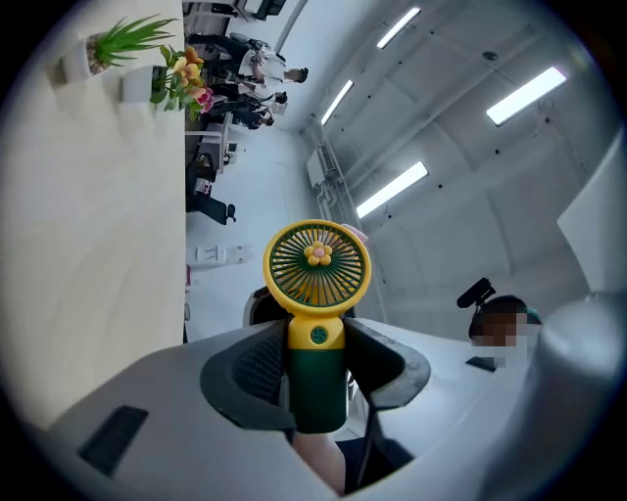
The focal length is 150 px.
**Question:** I want to know how far point (203, 245) is from the camera. I need it in m. Reply in plain English.
**Answer:** Looking through the camera, point (203, 245) is about 2.3 metres away.

**Question:** Can you tell if point (190, 306) is more than 4 metres away from the camera?
**Answer:** no

**Question:** I need to know which is nearer the camera, point (290, 140) or point (436, 233). Reply in plain English.
**Answer:** Comparing point (290, 140) with point (436, 233), the nearer to the camera is point (436, 233).

**Question:** Between point (203, 245) and point (290, 140), how far is it (m)? Reply in plain English.
**Answer:** The estimated distance from point (203, 245) to point (290, 140) is 4.2 metres.

**Question:** depth check: point (227, 150) vs point (428, 245), which is farther
Reply in plain English.
**Answer:** As for point (227, 150) and point (428, 245), the farther away is point (227, 150).

**Question:** the camera and point (401, 196) less than 1.2 metres apart?
**Answer:** no

**Question:** Measure point (436, 233) to point (190, 306), straight line. I need it in m. Reply in plain English.
**Answer:** The 3D distance between point (436, 233) and point (190, 306) comes to 4.3 metres.

